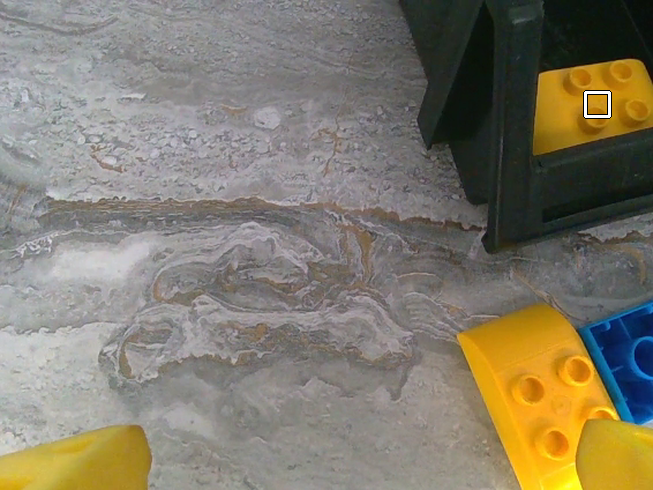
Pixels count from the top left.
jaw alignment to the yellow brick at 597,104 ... 3.3 inches to the right, 2.3 inches up
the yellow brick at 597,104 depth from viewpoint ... 6.4 inches
